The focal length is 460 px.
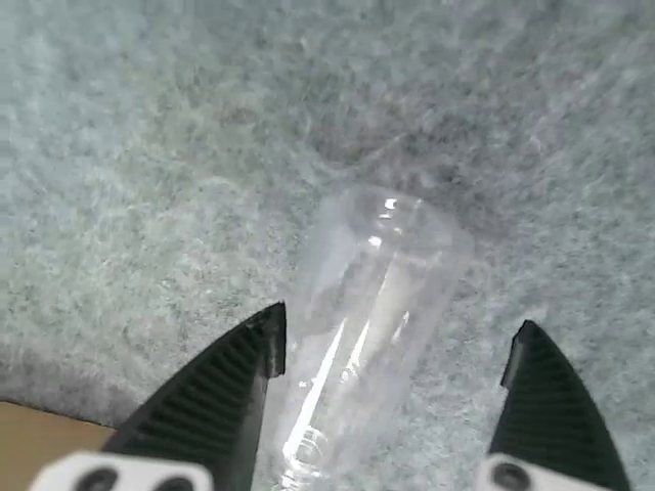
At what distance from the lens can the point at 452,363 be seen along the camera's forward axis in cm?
15.7

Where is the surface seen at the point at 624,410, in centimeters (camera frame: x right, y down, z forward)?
(9.3, 5.3, 14.9)

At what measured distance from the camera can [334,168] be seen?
5.83 inches

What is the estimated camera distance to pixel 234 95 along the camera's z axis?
14.9cm

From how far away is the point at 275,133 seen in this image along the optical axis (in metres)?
0.149

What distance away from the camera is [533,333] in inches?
4.60

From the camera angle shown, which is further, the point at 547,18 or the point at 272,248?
the point at 272,248

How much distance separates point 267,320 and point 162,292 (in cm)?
7.1

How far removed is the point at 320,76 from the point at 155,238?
8.4 centimetres

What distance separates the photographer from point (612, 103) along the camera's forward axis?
0.413 feet

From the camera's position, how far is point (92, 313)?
18.6 cm

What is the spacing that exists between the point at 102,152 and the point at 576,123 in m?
0.155

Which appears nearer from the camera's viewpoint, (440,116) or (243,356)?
(243,356)

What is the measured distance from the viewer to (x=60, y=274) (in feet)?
0.606

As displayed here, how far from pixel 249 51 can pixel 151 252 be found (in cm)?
8.0

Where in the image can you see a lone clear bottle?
[374, 296]

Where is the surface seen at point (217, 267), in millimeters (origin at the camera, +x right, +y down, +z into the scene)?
(-44, 8, 168)
